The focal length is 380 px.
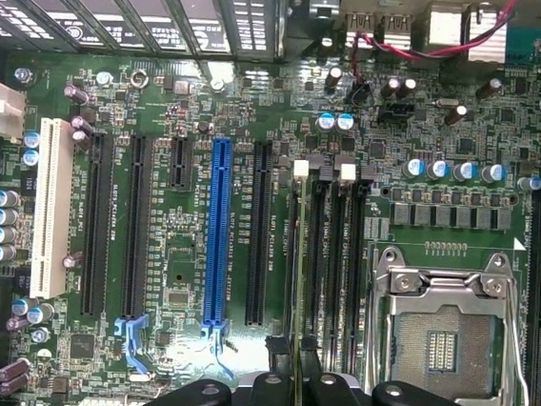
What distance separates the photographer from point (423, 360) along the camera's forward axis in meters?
0.184

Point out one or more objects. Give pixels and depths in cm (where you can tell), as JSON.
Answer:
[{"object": "motherboard", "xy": [180, 102], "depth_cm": 19.3}, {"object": "empty processor socket", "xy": [447, 334], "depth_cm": 18.5}, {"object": "ram", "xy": [301, 264]}]

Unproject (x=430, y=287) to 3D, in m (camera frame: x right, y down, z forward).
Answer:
(0.079, 0.042, 0.183)

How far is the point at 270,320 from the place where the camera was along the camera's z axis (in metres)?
0.188

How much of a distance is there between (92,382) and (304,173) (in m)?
0.149

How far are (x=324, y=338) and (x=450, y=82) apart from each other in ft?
0.479

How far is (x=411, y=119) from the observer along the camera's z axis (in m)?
0.192

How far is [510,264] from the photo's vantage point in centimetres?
18.9

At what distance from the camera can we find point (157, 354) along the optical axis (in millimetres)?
188

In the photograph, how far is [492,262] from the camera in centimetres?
18.8

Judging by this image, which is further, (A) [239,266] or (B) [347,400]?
(A) [239,266]

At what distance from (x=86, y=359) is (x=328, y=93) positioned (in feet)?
0.601

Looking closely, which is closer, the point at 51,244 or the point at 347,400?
the point at 347,400

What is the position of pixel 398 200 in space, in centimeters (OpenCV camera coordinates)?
(6.5, -0.1, 19.0)

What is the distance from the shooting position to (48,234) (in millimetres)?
177

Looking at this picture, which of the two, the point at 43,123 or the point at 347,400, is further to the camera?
the point at 43,123

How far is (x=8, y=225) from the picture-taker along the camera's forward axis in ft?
0.616

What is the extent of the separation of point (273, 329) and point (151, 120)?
4.83 inches
